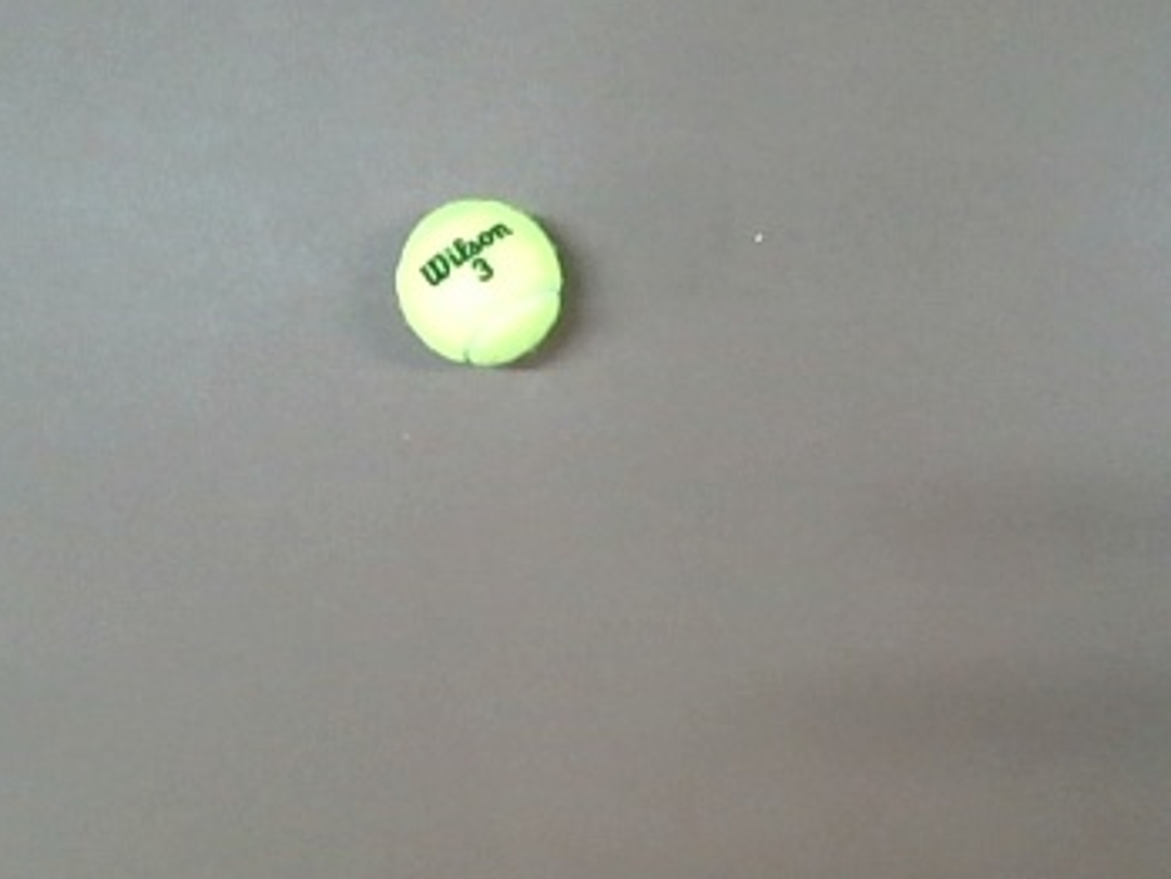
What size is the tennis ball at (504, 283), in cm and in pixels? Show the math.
Actual size: about 6.7 cm
Edge pixels: (397, 283), (562, 283)
Size in the image = 562 - 397 = 165 px
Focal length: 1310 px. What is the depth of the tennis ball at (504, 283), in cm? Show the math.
Depth = focal length * actual size / size in the image = 1310 * 6.7 / 165 = 53.2 cm
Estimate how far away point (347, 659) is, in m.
0.620
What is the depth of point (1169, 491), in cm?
60.4
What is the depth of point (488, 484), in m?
0.604
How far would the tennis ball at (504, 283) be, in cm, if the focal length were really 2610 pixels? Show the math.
Depth = focal length * actual size / size in the image = 2610 * 6.7 / 165 = 106.0 cm
